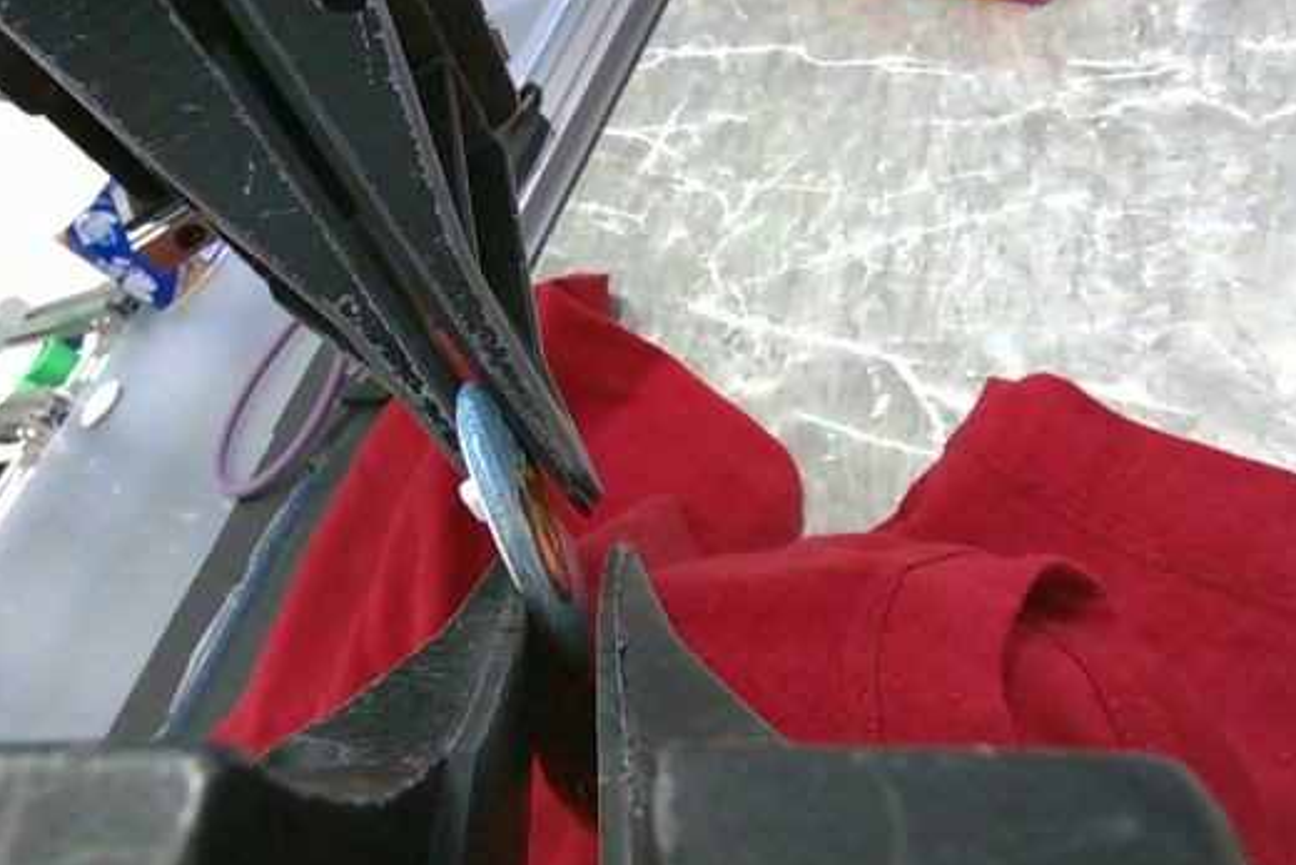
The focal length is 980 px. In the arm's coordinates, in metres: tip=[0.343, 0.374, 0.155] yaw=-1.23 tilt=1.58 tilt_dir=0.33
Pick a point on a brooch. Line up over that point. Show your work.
Brooch: at (517, 509)
Where the gripper would land: (904, 832)
Offset right in the image ≈ 0.008 m, after correcting for the viewing angle (in raw pixels, the point is left of the landing spot)
Offset up in the image ≈ -0.007 m, after correcting for the viewing angle (in raw pixels, the point is above the landing spot)
Image right, in the arm's axes = (cos(yaw), sin(yaw)) = (cos(-1.23), sin(-1.23)) = (0.334, -0.942)
Image up, in the arm's axes = (-sin(yaw), cos(yaw)) = (0.942, 0.334)
Move = offset right * image right + offset up * image up = 0.008 * (0.334, -0.942) + (-0.007) * (0.942, 0.334) = (-0.004, -0.010) m
New position = tip + move = (0.343, 0.374) + (-0.004, -0.010) = (0.339, 0.364) m
Length of the move = sqrt((-0.004)^2 + (-0.010)^2) = 0.011 m
Already lined up (within 0.02 m)? 0.011 < 0.02, so yes
